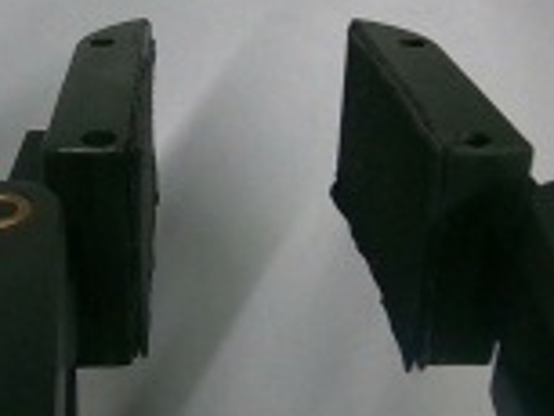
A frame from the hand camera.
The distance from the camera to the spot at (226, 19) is 0.14 m.
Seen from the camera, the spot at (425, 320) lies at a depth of 0.09 m.
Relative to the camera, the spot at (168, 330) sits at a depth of 0.12 m.
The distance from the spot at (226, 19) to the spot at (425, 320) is 0.07 m.
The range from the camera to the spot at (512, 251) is 0.08 m.
